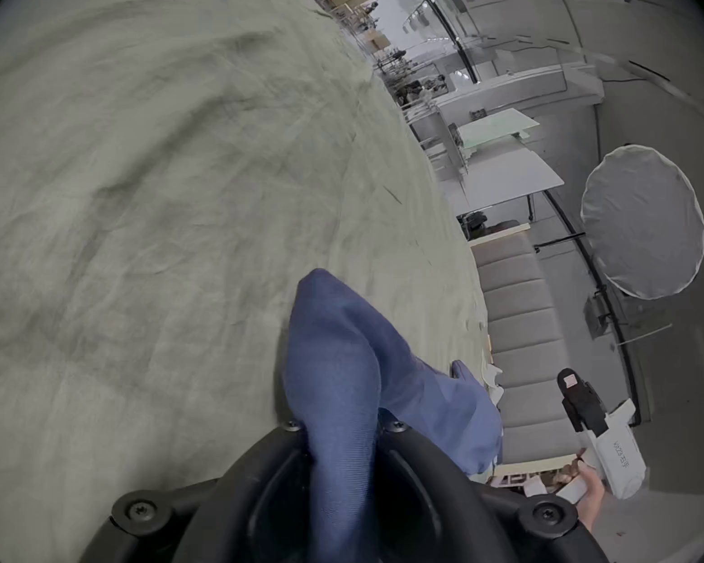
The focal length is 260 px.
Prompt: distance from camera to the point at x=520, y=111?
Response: 424.4 centimeters

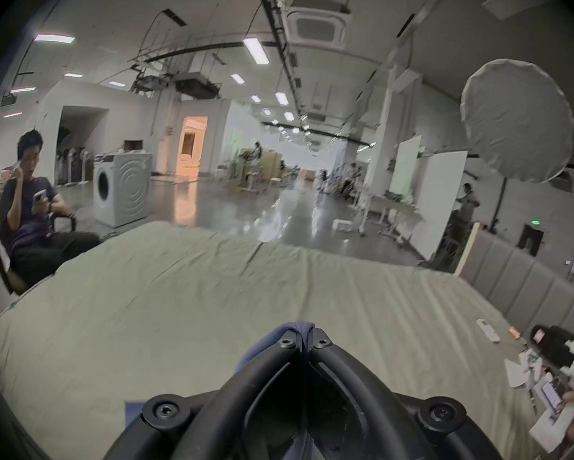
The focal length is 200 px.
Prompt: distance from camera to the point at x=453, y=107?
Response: 457.4 centimeters

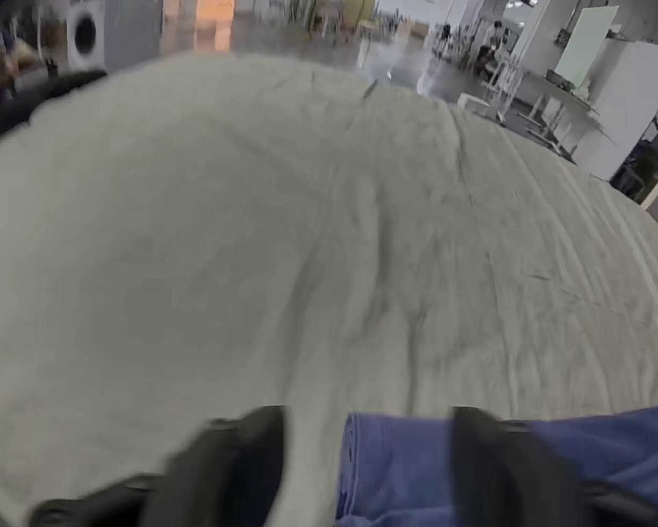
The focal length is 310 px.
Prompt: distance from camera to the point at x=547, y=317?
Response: 29.7 centimeters

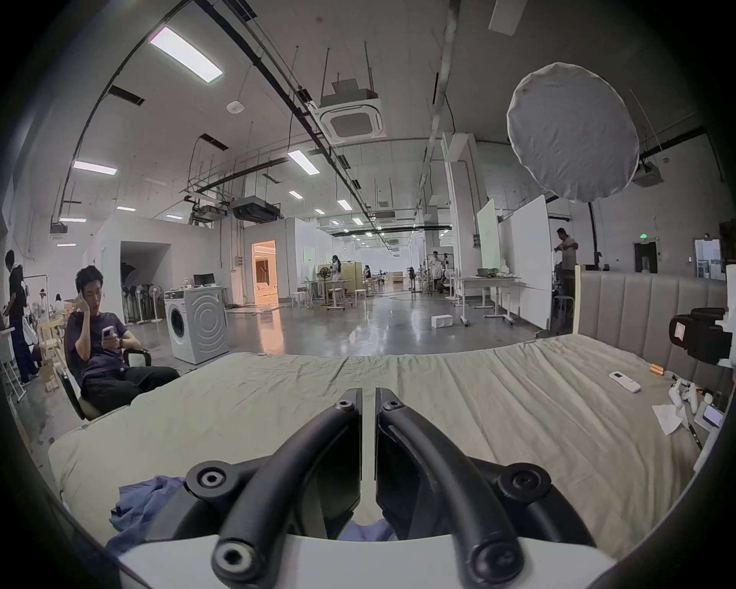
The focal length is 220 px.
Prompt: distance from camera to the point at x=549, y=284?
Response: 211.2 centimeters

